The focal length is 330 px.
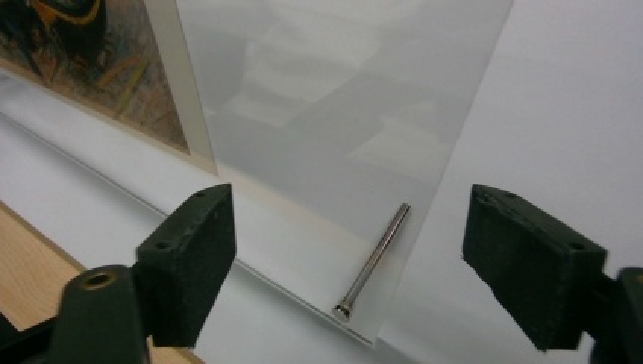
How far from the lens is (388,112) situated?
0.21 meters

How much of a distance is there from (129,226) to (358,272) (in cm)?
12.5

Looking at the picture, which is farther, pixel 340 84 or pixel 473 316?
pixel 340 84

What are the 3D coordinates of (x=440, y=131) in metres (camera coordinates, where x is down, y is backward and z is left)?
(-0.031, -0.200, -0.073)

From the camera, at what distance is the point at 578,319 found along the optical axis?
7.3 centimetres

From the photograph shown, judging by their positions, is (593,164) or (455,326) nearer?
(455,326)

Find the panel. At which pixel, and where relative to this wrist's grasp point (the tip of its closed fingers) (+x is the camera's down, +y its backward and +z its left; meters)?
[334,99], offset (-0.062, -0.111, 0.000)

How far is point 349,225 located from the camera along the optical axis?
0.539ft

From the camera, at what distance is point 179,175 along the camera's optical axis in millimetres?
196

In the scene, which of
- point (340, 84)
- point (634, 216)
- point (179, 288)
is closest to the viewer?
point (179, 288)

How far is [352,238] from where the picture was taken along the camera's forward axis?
0.16 metres

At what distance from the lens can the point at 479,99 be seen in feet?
0.71

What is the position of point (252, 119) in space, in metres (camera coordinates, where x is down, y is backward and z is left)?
(-0.041, -0.218, 0.045)

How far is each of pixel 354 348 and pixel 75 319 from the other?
0.10 metres

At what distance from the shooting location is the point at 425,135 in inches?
7.80

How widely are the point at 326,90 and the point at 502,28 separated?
16.2 cm

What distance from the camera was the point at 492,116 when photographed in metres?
0.21

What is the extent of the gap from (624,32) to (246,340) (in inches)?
13.47
